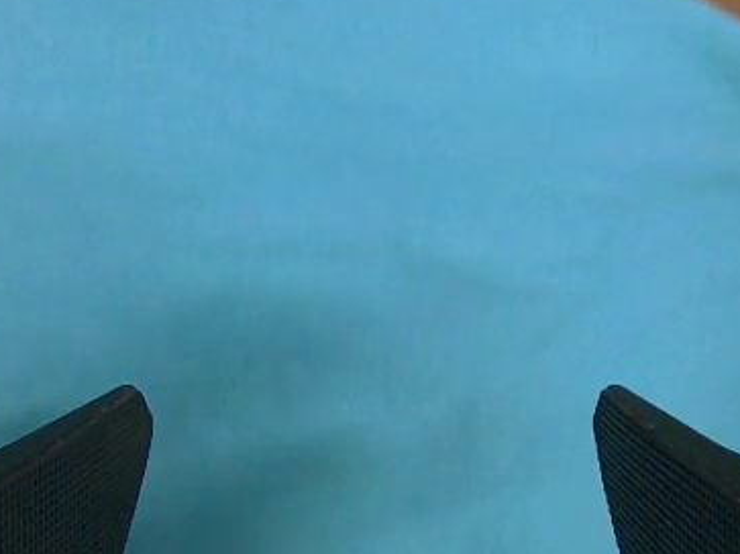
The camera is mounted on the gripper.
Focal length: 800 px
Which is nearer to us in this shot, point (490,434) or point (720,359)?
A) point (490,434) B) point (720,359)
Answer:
A
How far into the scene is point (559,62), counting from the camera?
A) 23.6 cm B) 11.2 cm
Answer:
A
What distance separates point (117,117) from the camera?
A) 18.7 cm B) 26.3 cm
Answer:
A
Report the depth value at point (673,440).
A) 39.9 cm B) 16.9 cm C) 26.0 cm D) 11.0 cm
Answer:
D
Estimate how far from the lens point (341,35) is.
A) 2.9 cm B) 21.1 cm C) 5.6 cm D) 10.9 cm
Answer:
B
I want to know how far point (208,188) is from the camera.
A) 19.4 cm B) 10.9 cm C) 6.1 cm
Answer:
A
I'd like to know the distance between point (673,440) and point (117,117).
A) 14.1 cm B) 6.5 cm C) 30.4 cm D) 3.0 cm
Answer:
A
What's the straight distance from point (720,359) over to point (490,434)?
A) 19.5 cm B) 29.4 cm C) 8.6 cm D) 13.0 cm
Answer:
C
